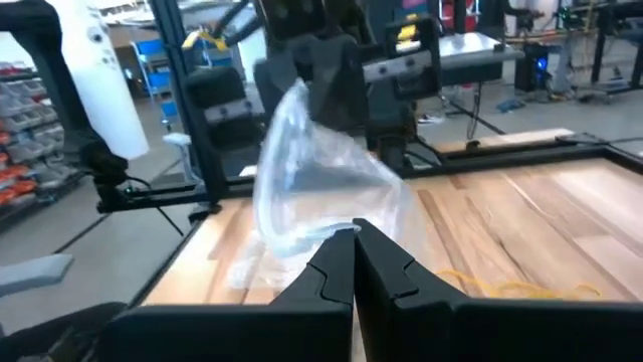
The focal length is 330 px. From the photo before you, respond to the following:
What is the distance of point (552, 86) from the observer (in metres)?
3.675

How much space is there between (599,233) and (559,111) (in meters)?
3.705

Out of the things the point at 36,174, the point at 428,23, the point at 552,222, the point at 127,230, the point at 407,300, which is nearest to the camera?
the point at 407,300

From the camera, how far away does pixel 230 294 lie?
0.401m

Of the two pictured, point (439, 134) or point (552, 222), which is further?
point (439, 134)

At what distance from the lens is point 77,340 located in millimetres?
343

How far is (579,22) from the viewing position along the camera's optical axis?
11.457 ft

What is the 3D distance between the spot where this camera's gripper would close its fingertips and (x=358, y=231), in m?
0.017

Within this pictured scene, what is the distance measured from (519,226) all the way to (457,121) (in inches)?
133.73

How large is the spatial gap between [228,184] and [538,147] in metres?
0.623

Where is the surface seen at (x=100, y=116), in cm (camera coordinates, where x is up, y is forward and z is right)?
(75.8, 377.8, -254.2)

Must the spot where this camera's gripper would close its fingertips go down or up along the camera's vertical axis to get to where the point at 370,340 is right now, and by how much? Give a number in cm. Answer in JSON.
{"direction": "down", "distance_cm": 2.0}

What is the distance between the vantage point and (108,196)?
0.696 meters

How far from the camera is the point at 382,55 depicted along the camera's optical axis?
23.2cm

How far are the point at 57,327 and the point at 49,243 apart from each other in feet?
7.583

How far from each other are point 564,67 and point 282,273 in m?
4.439

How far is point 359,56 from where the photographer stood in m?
0.217

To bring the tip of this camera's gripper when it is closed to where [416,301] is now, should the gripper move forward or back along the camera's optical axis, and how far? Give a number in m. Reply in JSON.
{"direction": "back", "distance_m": 0.052}

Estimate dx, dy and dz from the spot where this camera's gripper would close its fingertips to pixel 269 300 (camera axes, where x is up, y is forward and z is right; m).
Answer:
(-0.120, 0.271, -0.068)

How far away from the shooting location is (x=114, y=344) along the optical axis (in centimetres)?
3.5

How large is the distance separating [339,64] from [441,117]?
3839 mm

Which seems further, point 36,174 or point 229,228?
point 36,174

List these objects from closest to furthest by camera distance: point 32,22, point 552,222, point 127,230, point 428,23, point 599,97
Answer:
1. point 428,23
2. point 552,222
3. point 32,22
4. point 127,230
5. point 599,97

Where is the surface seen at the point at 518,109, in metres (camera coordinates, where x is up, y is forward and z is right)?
(0.802, 3.612, 2.230)

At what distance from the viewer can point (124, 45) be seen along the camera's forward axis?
4.497m

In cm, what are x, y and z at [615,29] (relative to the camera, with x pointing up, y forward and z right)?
(157.0, 336.3, 307.9)

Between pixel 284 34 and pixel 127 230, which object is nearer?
pixel 284 34
